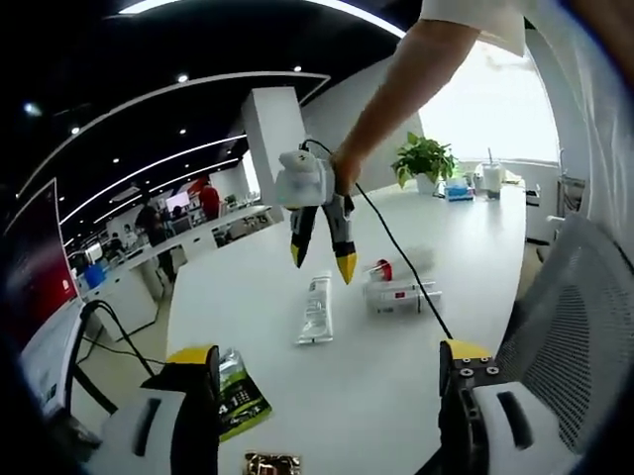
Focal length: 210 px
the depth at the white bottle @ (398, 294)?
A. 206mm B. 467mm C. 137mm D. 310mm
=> D. 310mm
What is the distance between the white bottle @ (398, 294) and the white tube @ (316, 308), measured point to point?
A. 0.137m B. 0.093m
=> A. 0.137m
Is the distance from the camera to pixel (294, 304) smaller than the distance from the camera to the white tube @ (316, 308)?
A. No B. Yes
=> A. No
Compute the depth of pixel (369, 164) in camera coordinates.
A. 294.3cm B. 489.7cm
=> A. 294.3cm
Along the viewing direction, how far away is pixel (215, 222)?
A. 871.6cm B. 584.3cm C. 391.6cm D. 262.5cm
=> D. 262.5cm
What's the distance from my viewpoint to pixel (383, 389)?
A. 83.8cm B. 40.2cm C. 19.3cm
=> C. 19.3cm
